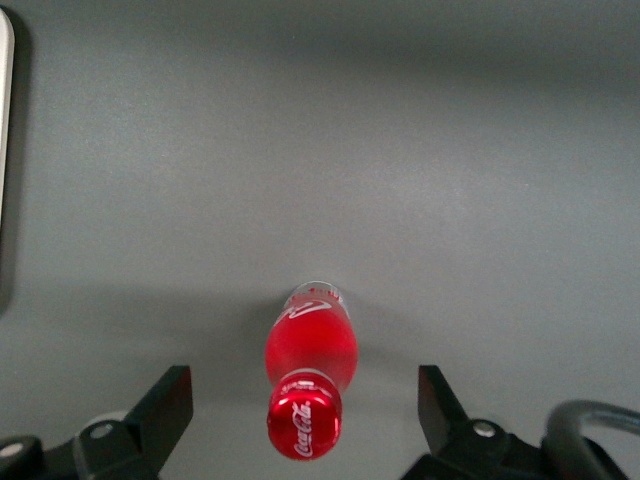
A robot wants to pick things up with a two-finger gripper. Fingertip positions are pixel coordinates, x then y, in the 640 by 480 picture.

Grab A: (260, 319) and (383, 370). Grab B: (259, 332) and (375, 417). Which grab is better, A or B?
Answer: B

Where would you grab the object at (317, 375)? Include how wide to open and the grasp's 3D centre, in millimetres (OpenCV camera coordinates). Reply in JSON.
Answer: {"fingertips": [[250, 369], [365, 379]], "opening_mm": 50, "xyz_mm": [-7, 57, 164]}

